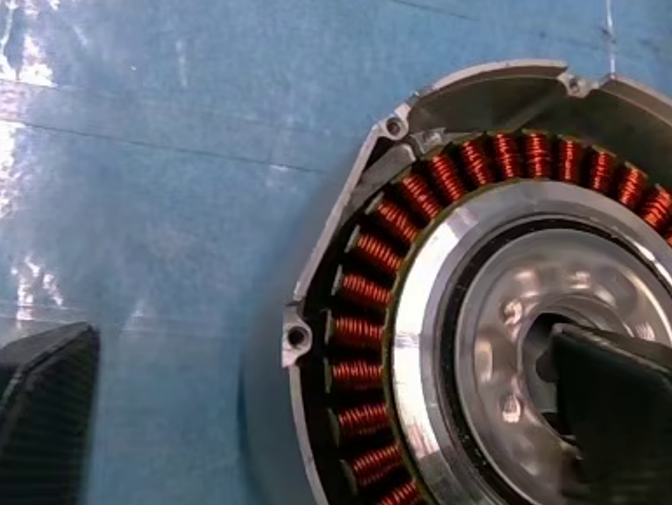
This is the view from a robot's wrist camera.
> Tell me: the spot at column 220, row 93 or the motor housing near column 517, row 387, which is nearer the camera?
the motor housing near column 517, row 387
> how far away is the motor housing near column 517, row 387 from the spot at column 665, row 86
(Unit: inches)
3.9 in
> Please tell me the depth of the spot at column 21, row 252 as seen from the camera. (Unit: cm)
10.4 cm
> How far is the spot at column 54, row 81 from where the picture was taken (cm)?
11.3 cm
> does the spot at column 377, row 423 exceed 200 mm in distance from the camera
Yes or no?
no
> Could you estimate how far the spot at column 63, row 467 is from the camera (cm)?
7.9 cm
